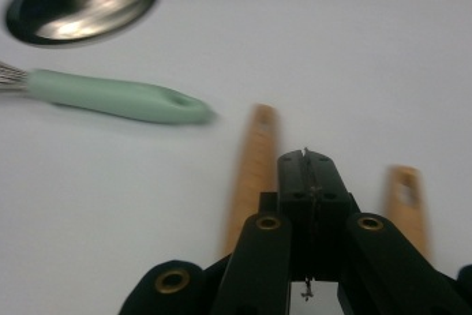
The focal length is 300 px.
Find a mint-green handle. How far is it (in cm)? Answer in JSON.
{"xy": [120, 98], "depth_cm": 19.6}
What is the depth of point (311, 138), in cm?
19.8
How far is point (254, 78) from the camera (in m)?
0.229
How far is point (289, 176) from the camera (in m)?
0.091
